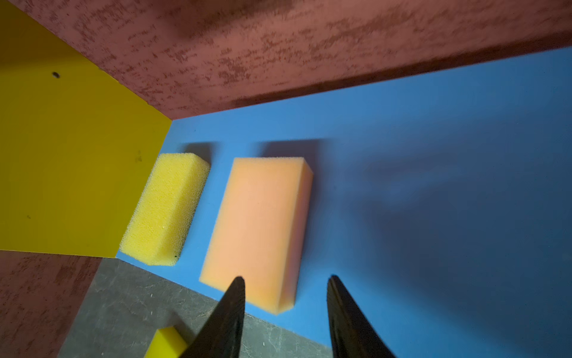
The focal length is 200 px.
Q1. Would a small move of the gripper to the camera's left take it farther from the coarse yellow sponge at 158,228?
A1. no

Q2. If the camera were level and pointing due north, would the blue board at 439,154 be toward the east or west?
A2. east

